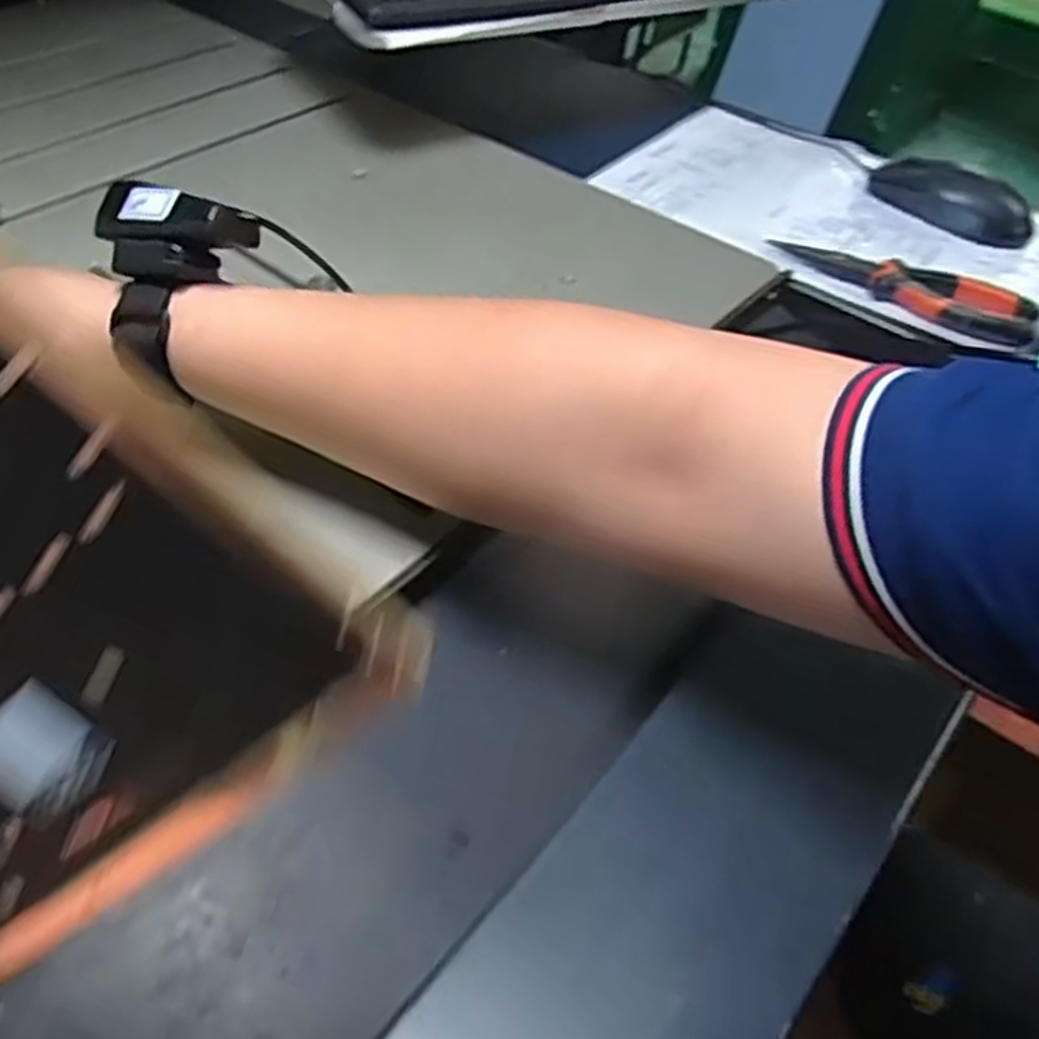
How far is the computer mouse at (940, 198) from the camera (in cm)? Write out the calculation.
Opposite edges: (871, 169), (1034, 229)
Actual size ≈ 12.1 cm
Size in pixels = √((1034 − 871)² + (229 − 169)²) = 174 px
Focal length ≈ 940 px
Depth = focal length × actual size / size in pixels = 940 × 12.1 / 174 = 65.4 cm
